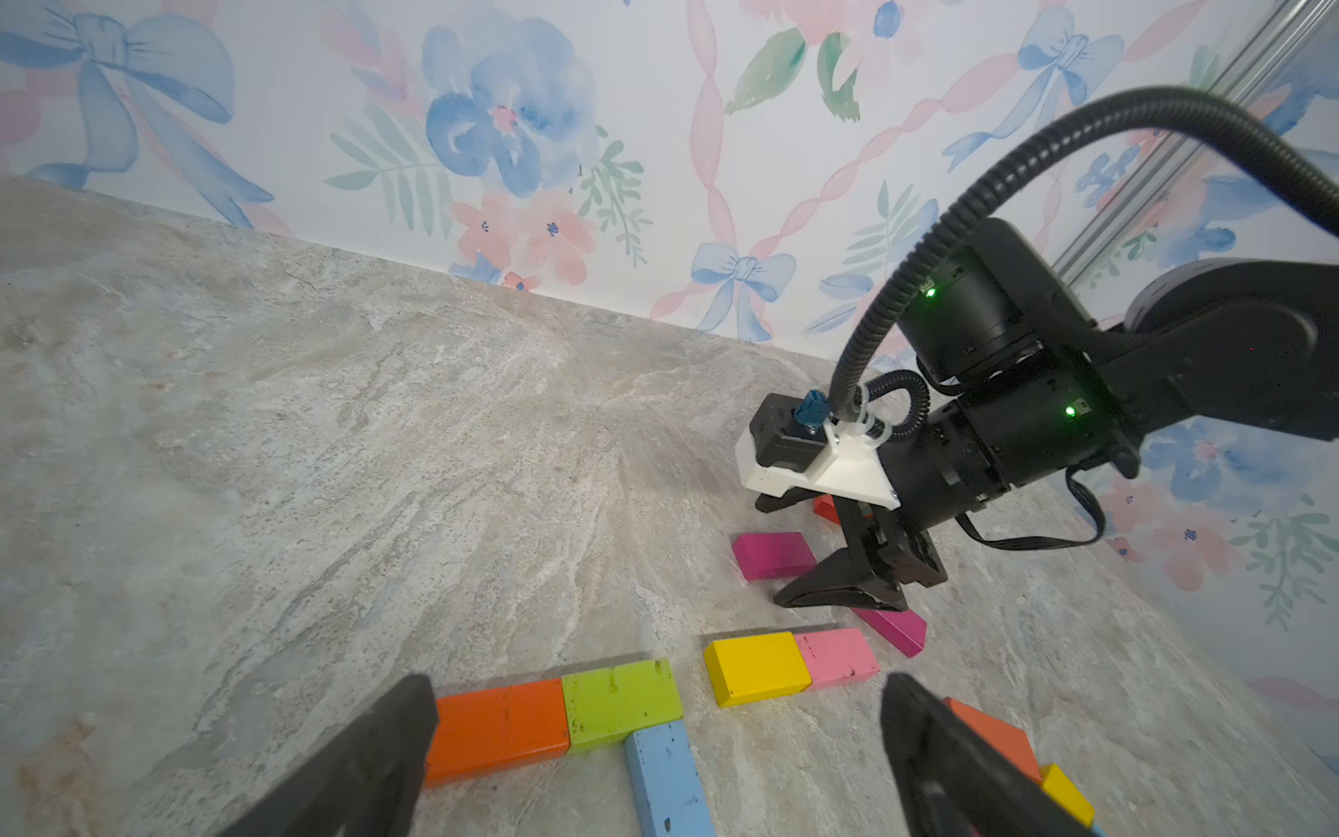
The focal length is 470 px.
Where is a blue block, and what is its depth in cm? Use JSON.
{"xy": [667, 779], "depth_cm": 21.2}
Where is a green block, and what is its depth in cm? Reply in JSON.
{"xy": [622, 699], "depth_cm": 22.9}
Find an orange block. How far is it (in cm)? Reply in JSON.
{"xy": [496, 727], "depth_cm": 20.2}
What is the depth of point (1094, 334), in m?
0.212
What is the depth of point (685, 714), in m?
0.249
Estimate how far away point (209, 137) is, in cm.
37.6
